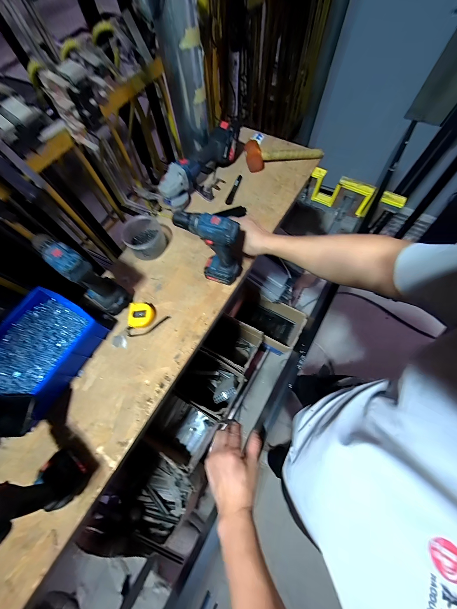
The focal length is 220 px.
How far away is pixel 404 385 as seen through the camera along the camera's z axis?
0.911ft

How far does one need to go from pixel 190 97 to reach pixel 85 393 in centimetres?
92.1

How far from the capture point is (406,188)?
1.288 metres

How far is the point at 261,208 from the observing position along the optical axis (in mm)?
746

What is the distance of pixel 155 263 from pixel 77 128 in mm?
392

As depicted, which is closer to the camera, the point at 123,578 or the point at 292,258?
the point at 292,258

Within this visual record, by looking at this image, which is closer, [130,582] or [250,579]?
[250,579]

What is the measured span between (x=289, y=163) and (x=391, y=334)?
1248 millimetres

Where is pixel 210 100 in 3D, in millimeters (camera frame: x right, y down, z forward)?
(-83, -965, 1037)

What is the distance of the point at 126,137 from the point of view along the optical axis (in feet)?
5.455

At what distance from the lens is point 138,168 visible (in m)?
1.831

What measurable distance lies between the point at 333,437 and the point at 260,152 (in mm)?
893

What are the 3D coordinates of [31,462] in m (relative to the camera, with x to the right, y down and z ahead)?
(-0.435, 0.350, 0.487)

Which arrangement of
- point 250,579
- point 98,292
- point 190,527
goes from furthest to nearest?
point 190,527 → point 98,292 → point 250,579

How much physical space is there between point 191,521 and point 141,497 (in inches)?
16.81

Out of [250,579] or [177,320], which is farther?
[177,320]

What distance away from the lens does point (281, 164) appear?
0.820m

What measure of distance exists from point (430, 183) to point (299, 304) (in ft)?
3.242

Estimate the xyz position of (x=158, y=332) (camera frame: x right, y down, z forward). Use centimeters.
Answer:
(-18.9, 7.5, 59.1)

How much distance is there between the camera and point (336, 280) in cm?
44.9

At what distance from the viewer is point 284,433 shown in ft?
4.147

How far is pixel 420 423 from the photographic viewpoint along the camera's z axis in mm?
228

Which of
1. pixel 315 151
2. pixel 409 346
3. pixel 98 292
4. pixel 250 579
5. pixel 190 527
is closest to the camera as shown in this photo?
pixel 250 579
